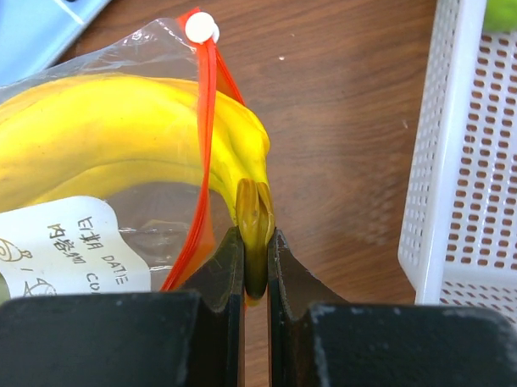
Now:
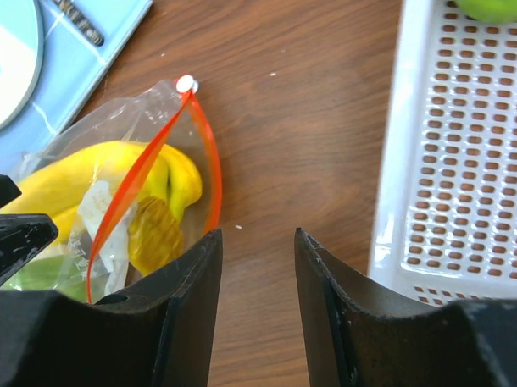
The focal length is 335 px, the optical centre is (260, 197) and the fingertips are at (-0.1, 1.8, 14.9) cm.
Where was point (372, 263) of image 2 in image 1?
[426, 262]
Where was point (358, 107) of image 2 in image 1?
[366, 100]
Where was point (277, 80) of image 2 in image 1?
[286, 65]
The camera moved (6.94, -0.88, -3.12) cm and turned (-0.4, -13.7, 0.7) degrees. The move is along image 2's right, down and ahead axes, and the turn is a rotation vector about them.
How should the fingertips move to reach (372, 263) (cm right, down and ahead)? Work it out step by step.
Match in image 1: (426, 262)
Lens distortion: small
With the camera's turn undone = (426, 262) rotated by (0.4, 13.7, -0.7) degrees = (542, 268)
Parallax in x = 542 - 372 = 170 px
Pixels from centre = 542 - 260 = 282 px
Depth = (focal length * move right - pixels from centre * move ahead) / parallax = (335 * 6.94 - 282 * (-3.12)) / 170 = (2324.9 - (-879.84)) / 170 = 3204.74 / 170 = 18.9 cm
Right of the camera = (x - centre x) * depth / focal length = (372 - 260) * 18.9 / 335 = 6.3 cm
Down from the camera = (y - centre y) * depth / focal length = (263 - 197) * 18.9 / 335 = 3.7 cm
From the fingertips = (right, down, depth) - fingertips = (6.3, 3.7, 18.9) - (-0.1, 1.8, 14.9) = (6.4, 1.9, 4.0) cm
If I closed now, would that point be between the fingertips? no
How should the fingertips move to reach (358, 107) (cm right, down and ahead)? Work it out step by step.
Match in image 1: (366, 100)
Lens distortion: small
With the camera's turn undone = (366, 100) rotated by (0.4, 13.7, -0.7) degrees = (462, 84)
Parallax in x = 462 - 358 = 104 px
Pixels from centre = 462 - 260 = 202 px
Depth = (focal length * move right - pixels from centre * move ahead) / parallax = (335 * 6.94 - 202 * (-3.12)) / 104 = (2324.9 - (-630.24)) / 104 = 2955.14 / 104 = 28.4 cm
Right of the camera = (x - centre x) * depth / focal length = (358 - 260) * 28.4 / 335 = 8.3 cm
Down from the camera = (y - centre y) * depth / focal length = (107 - 197) * 28.4 / 335 = -7.6 cm
From the fingertips = (right, down, depth) - fingertips = (8.3, -7.6, 28.4) - (-0.1, 1.8, 14.9) = (8.4, -9.4, 13.5) cm
If I closed now, would that point be between the fingertips? no
